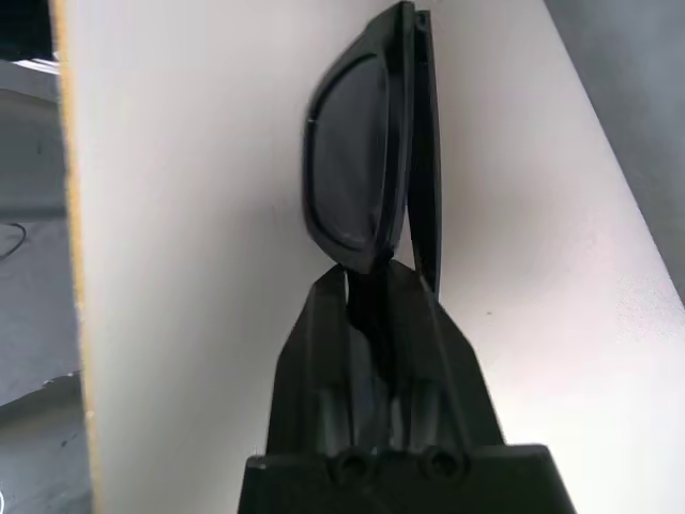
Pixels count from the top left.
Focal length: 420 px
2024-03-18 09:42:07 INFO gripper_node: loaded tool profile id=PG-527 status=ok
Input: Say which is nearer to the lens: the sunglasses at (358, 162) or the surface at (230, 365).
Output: sunglasses at (358, 162)
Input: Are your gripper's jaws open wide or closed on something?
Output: My gripper's jaws are closed on something.
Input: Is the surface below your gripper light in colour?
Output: Yes, the surface below my gripper is a pale, whitish colour.
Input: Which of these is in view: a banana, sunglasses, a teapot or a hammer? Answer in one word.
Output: Sunglasses
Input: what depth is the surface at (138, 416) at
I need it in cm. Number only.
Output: 14.6
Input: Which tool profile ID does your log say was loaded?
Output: The log says tool profile PG-527 was loaded.
